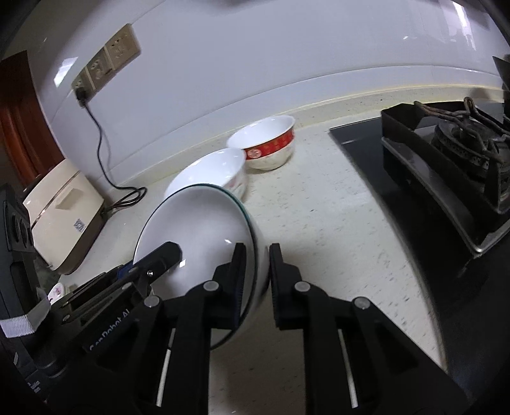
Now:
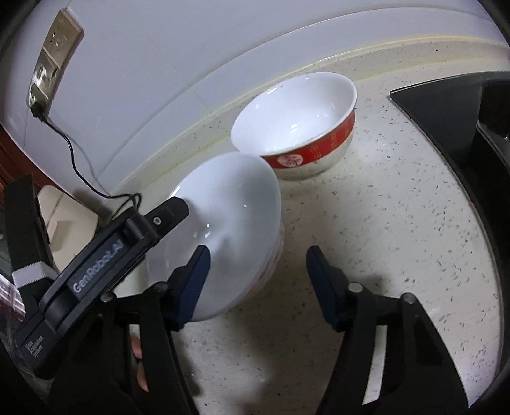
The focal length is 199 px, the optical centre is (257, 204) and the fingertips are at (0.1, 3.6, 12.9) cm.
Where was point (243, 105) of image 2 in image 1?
[235, 131]
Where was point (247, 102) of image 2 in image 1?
[238, 129]
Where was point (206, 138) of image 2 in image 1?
[207, 153]
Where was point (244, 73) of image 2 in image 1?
[241, 112]
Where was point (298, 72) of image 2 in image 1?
[276, 116]
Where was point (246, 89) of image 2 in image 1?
[241, 123]
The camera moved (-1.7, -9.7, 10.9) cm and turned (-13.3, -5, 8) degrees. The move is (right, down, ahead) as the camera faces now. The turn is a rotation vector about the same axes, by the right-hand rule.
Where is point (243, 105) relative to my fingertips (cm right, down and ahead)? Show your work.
Match in image 1: (235, 131)
Lens distortion: too large to triangulate
Depth by eye: about 28.1 cm
Right of the camera: about -2.2 cm
Down from the camera: about -15.4 cm
From the fingertips = (right, down, depth) - fingertips = (-2.2, -15.4, 28.1) - (0.1, 3.6, 12.9) = (-2.3, -19.0, 15.2) cm
Would the fingertips close on that exact spot? no
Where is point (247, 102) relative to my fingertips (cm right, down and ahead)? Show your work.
Match in image 1: (238, 129)
Lens distortion: too large to triangulate
Depth by eye: about 27.7 cm
Right of the camera: about -1.4 cm
Down from the camera: about -15.8 cm
From the fingertips = (right, down, depth) - fingertips = (-1.4, -15.8, 27.7) - (0.1, 3.6, 12.9) = (-1.5, -19.4, 14.8) cm
Would the fingertips close on that exact spot? no
